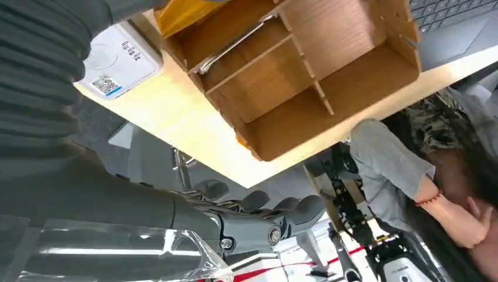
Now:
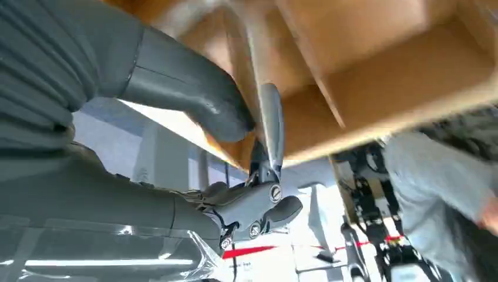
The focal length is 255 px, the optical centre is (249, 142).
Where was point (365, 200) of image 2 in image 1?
[347, 204]
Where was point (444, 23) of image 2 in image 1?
[384, 45]
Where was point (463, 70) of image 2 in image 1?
[401, 72]
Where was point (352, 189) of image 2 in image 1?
[333, 197]
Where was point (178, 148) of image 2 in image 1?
[165, 182]
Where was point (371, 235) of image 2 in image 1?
[358, 237]
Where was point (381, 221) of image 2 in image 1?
[365, 222]
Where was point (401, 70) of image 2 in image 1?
[363, 77]
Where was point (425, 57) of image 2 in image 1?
[376, 67]
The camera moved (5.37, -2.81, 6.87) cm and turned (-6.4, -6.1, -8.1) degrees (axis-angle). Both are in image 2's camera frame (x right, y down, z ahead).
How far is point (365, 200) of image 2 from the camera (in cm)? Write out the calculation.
Same point in image 1: (347, 204)
Lens distortion: small
Without the rotation = (347, 204) rotated by (6.4, 6.1, 8.1) degrees = (369, 192)
Parallax in y = 192 - 200 = -8 px, too small to triangulate
Estimated depth ~ 171.6 cm
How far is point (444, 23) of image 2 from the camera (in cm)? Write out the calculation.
Same point in image 1: (384, 45)
Lens distortion: small
Without the rotation = (384, 45) rotated by (6.4, 6.1, 8.1) degrees = (445, 28)
Parallax in y = 28 - 23 = 5 px, too small to triangulate
Estimated depth ~ 19.0 cm
